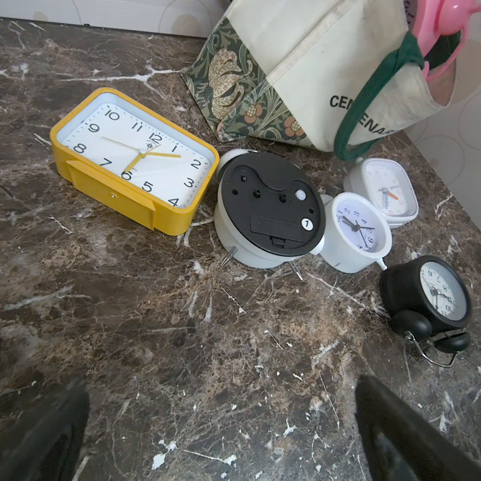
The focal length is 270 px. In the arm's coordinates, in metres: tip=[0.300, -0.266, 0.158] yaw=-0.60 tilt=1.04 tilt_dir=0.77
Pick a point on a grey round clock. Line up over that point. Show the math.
Grey round clock: at (271, 210)
Going straight down, the gripper lands at: (161, 403)
Offset right in the image ~ 0.084 m
Offset up in the image ~ 0.156 m
Image right, in the arm's axes = (cos(yaw), sin(yaw)) = (cos(-0.60), sin(-0.60)) = (0.825, -0.565)
Image up, in the arm's axes = (-sin(yaw), cos(yaw)) = (0.565, 0.825)
Move = offset right * image right + offset up * image up = 0.084 * (0.825, -0.565) + 0.156 * (0.565, 0.825) = (0.157, 0.081) m
New position = tip + move = (0.300, -0.266) + (0.157, 0.081) = (0.457, -0.185) m
Length of the move = sqrt(0.157**2 + 0.081**2) = 0.177 m
Lined up before the move (within 0.02 m)? 0.177 >= 0.02, so no
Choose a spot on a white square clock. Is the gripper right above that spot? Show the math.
White square clock: at (384, 190)
Going straight down, the gripper lands at: (161, 403)
Offset right in the image ~ 0.276 m
Offset up in the image ~ 0.241 m
Image right, in the arm's axes = (cos(yaw), sin(yaw)) = (cos(-0.60), sin(-0.60)) = (0.825, -0.565)
Image up, in the arm's axes = (-sin(yaw), cos(yaw)) = (0.565, 0.825)
Move = offset right * image right + offset up * image up = 0.276 * (0.825, -0.565) + 0.241 * (0.565, 0.825) = (0.364, 0.043) m
New position = tip + move = (0.300, -0.266) + (0.364, 0.043) = (0.664, -0.223) m
Length of the move = sqrt(0.364**2 + 0.043**2) = 0.367 m
Lined up (within 0.02 m)? 0.367 >= 0.02, so no
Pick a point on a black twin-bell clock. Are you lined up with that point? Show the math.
Black twin-bell clock: at (430, 297)
Going straight down, the gripper lands at: (161, 403)
Offset right in the image ~ 0.282 m
Offset up in the image ~ 0.095 m
Image right, in the arm's axes = (cos(yaw), sin(yaw)) = (cos(-0.60), sin(-0.60)) = (0.825, -0.565)
Image up, in the arm's axes = (-sin(yaw), cos(yaw)) = (0.565, 0.825)
Move = offset right * image right + offset up * image up = 0.282 * (0.825, -0.565) + 0.095 * (0.565, 0.825) = (0.286, -0.081) m
New position = tip + move = (0.300, -0.266) + (0.286, -0.081) = (0.586, -0.347) m
Length of the move = sqrt(0.286**2 + (-0.081)**2) = 0.297 m
Lined up (within 0.02 m)? 0.297 >= 0.02, so no
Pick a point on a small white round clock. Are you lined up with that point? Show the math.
Small white round clock: at (358, 230)
Going straight down, the gripper lands at: (161, 403)
Offset right in the image ~ 0.216 m
Offset up in the image ~ 0.172 m
Image right, in the arm's axes = (cos(yaw), sin(yaw)) = (cos(-0.60), sin(-0.60)) = (0.825, -0.565)
Image up, in the arm's axes = (-sin(yaw), cos(yaw)) = (0.565, 0.825)
Move = offset right * image right + offset up * image up = 0.216 * (0.825, -0.565) + 0.172 * (0.565, 0.825) = (0.275, 0.020) m
New position = tip + move = (0.300, -0.266) + (0.275, 0.020) = (0.575, -0.246) m
Length of the move = sqrt(0.275**2 + 0.020**2) = 0.276 m
Lined up (within 0.02 m)? 0.276 >= 0.02, so no
